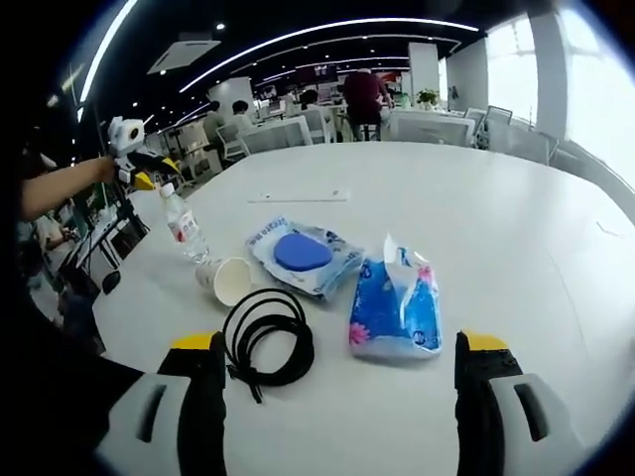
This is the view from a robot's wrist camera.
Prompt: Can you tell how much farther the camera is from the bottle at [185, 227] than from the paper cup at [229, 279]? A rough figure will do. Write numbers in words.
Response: Five centimetres

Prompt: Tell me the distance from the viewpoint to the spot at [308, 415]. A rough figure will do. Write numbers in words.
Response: Seventeen centimetres

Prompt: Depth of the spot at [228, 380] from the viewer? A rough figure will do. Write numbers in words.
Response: Twenty-one centimetres

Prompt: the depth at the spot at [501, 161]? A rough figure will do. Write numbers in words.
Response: Sixty-seven centimetres

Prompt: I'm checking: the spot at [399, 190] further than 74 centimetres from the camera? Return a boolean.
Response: False

